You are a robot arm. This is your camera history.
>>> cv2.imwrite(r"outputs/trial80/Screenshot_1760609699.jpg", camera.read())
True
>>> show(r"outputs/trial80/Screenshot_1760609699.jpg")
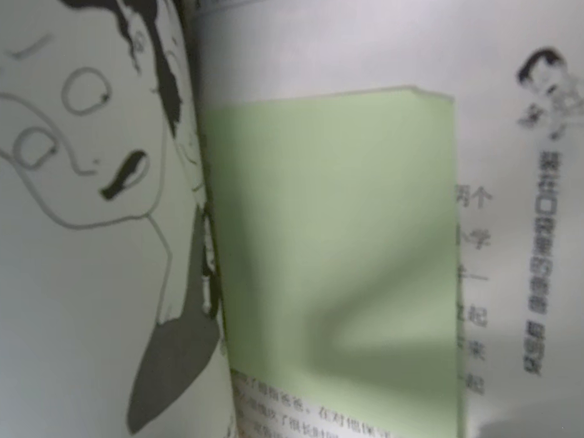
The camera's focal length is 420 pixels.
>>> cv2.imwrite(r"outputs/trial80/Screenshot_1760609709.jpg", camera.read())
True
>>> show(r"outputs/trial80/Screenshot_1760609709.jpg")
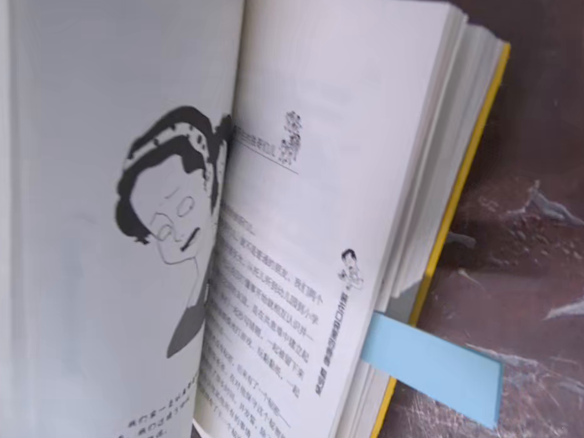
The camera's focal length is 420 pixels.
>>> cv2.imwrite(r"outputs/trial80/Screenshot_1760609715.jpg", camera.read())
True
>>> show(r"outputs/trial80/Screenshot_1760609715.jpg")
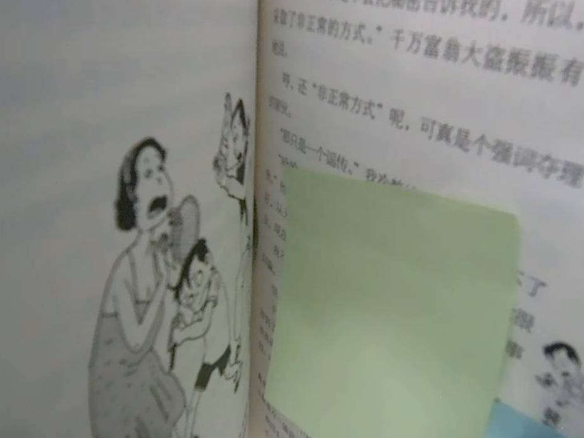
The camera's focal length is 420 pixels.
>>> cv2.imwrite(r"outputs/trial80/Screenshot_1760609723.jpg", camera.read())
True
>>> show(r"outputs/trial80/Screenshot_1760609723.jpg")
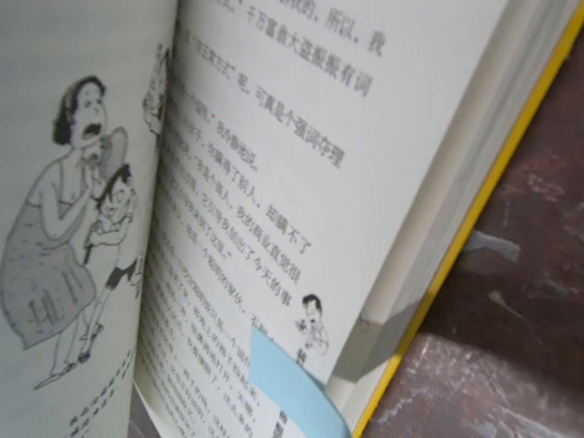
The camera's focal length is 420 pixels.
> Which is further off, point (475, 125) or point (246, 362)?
point (246, 362)
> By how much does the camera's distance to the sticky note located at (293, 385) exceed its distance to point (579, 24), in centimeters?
3.6 cm
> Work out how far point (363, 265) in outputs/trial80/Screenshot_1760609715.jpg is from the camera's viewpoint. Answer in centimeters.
11.1 cm
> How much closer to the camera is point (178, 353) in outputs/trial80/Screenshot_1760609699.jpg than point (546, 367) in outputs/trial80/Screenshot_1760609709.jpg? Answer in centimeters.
5.5 cm
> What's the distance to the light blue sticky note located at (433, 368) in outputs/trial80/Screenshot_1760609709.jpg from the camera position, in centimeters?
13.4 cm
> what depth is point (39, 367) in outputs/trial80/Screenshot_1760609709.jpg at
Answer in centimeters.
15.1 cm
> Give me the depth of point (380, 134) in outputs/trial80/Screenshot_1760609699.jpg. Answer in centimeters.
8.5 cm
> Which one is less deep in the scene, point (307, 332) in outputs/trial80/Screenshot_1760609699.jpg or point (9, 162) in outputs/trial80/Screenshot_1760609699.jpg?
point (9, 162) in outputs/trial80/Screenshot_1760609699.jpg
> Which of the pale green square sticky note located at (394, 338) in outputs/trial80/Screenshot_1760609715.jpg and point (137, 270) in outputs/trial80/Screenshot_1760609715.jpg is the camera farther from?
the pale green square sticky note located at (394, 338) in outputs/trial80/Screenshot_1760609715.jpg
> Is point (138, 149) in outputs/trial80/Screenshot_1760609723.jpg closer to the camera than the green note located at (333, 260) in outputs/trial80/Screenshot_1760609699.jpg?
no
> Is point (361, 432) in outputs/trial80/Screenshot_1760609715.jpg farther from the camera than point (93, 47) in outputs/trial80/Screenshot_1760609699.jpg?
yes
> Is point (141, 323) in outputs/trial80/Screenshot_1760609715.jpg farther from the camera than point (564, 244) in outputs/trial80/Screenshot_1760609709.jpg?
no
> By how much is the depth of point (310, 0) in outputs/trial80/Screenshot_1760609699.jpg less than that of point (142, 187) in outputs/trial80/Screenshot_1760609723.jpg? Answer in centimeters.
4.6 cm
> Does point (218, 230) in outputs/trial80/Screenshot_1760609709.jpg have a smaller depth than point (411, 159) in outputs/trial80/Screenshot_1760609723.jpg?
no
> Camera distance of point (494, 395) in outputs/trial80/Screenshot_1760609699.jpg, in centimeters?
8.0 cm
